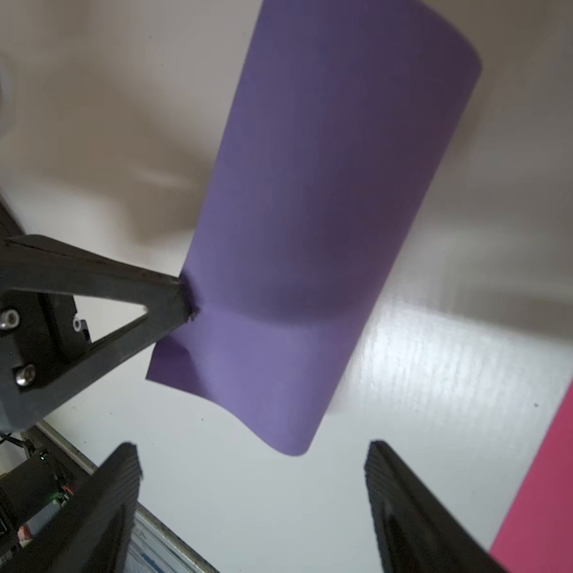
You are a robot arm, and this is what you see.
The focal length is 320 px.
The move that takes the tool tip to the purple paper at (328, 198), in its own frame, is 27 mm to the right, 61 mm up and 52 mm forward.
